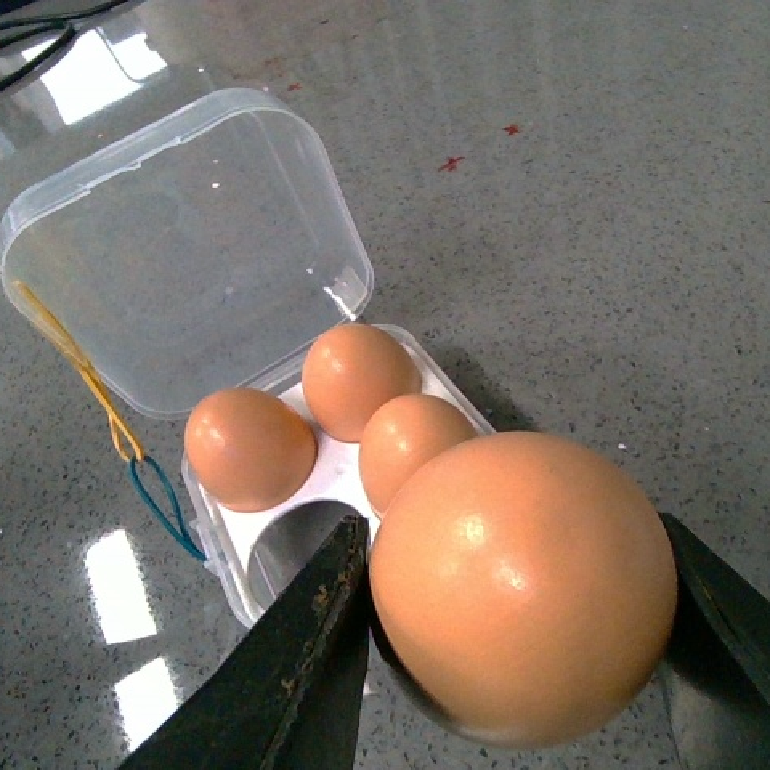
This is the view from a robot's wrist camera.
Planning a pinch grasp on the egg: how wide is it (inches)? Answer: 1.5
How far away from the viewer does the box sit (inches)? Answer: 8.7
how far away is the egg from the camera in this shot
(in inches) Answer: 2.9
